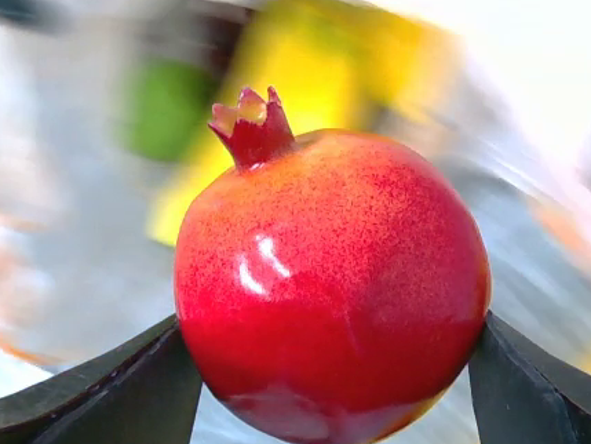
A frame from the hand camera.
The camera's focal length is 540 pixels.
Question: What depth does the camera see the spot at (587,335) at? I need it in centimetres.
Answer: 32.7 cm.

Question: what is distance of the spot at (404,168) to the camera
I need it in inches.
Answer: 4.6 in.

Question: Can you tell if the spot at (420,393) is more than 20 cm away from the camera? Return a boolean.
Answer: False

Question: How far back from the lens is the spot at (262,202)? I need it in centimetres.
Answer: 10.9 cm.

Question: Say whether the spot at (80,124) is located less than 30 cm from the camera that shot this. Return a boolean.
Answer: False

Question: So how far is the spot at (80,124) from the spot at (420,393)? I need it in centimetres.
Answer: 43.7 cm.

